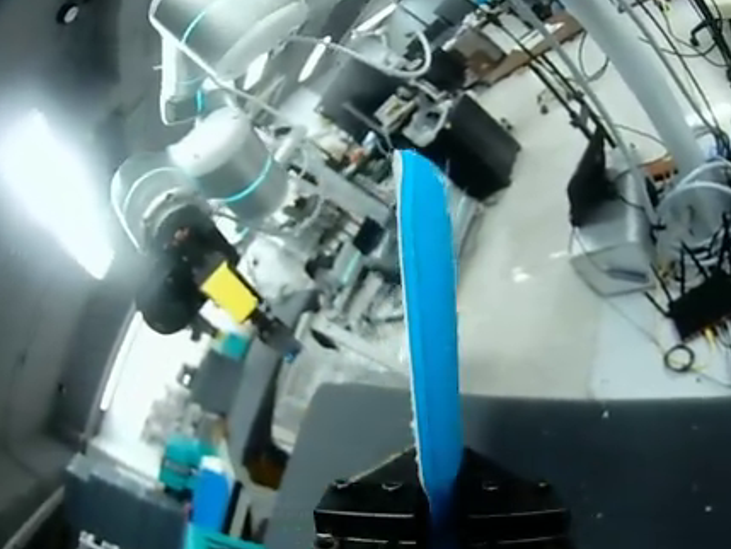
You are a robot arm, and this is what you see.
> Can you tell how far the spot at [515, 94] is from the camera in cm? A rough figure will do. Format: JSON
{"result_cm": 274}
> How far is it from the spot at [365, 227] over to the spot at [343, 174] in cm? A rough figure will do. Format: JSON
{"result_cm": 41}
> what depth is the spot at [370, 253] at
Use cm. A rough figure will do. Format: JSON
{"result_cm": 240}
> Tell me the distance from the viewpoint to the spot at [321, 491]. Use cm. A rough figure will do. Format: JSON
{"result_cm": 46}
